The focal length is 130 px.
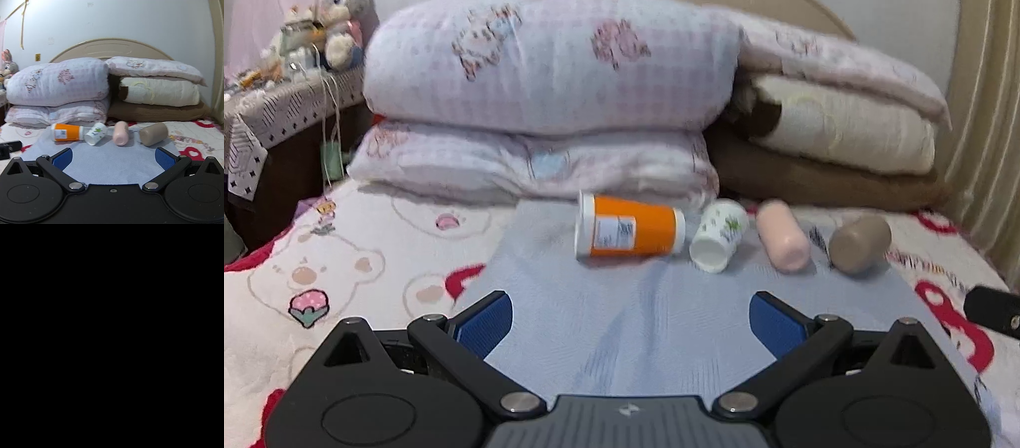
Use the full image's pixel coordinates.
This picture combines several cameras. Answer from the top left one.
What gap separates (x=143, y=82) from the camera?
26.28 inches

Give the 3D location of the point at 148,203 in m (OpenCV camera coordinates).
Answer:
(0.016, 0.039, 0.044)

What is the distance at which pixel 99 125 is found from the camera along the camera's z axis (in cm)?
52.4

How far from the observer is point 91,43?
100.5cm

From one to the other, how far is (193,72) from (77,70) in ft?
2.159

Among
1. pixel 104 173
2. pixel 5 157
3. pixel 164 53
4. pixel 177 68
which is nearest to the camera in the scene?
pixel 5 157

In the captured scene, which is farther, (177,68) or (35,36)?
(35,36)

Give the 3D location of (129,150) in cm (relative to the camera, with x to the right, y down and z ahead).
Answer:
(6.4, 14.5, 46.4)

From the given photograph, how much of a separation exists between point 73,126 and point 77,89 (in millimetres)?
178

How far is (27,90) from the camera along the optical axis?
0.579m

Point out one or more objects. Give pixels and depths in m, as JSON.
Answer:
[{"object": "pink cup", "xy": [120, 135], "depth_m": 0.478}, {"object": "orange cup", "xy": [66, 132], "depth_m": 0.496}, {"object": "white floral cup", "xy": [95, 133], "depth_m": 0.491}, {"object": "tan cup", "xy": [153, 133], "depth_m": 0.460}, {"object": "pale blue mat", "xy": [114, 163], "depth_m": 0.399}]

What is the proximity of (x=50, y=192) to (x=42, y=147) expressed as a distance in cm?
51.9

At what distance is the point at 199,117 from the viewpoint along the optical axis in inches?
26.89

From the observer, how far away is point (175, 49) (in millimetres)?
990

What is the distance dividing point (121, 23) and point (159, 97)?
32.15 inches

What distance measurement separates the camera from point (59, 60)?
1.078 m

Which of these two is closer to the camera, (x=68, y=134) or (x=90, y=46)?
(x=68, y=134)

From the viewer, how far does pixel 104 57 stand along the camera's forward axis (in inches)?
40.33
